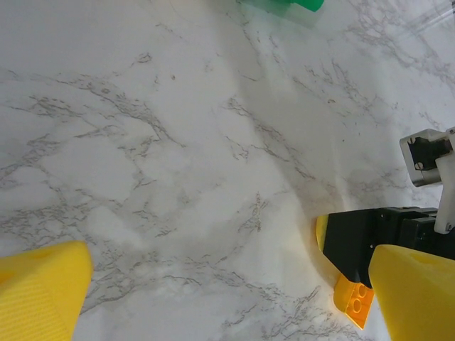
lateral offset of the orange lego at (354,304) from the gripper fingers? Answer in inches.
4.8 inches to the right
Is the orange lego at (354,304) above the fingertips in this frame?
No
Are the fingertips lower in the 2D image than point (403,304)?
No
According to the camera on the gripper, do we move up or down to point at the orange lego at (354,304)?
Down
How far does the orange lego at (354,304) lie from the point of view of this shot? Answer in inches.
10.5 inches
